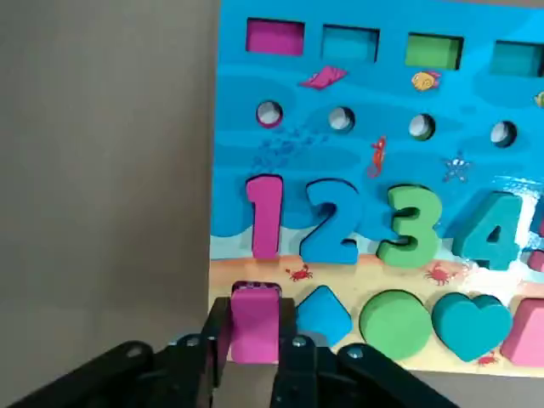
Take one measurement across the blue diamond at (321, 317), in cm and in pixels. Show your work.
True size ≈ 2.7 cm
Edges: (305, 299), (340, 339)
Apparent size = √((340 - 305)² + (339 - 299)²) = 53 px
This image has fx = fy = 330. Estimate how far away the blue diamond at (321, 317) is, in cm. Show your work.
Distance from the camera = focal length × true size / apparent size = 330 × 2.7 / 53 = 16.8 cm
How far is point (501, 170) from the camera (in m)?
0.151
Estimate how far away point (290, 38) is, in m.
0.142
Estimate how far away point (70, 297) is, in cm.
16.3
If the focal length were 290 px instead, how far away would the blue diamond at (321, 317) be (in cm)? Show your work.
Distance from the camera = focal length × true size / apparent size = 290 × 2.7 / 53 = 14.8 cm
